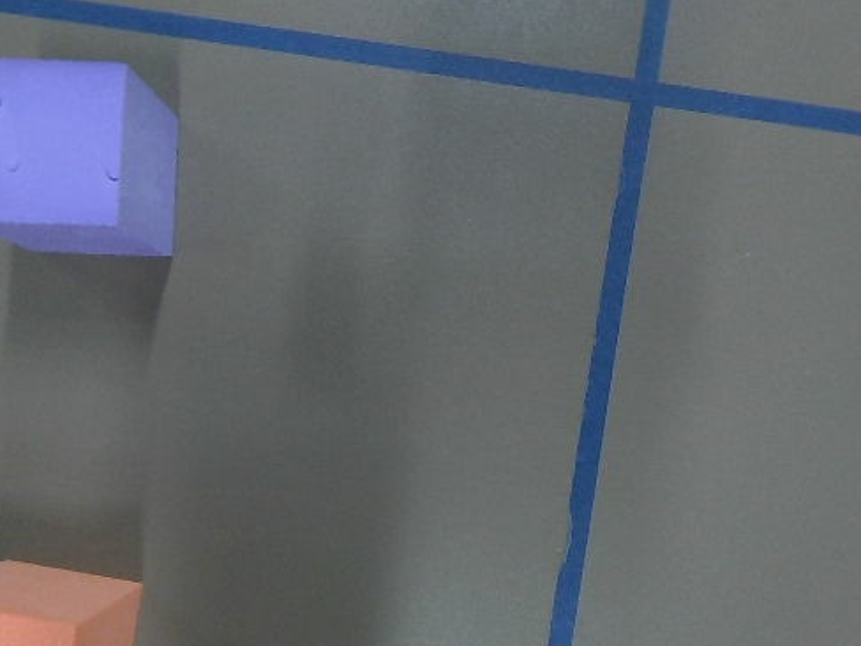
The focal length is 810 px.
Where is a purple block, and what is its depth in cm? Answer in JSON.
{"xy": [66, 145], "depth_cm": 29.4}
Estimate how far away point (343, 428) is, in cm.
34.9
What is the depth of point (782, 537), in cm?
34.4
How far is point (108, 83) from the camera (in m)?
0.295
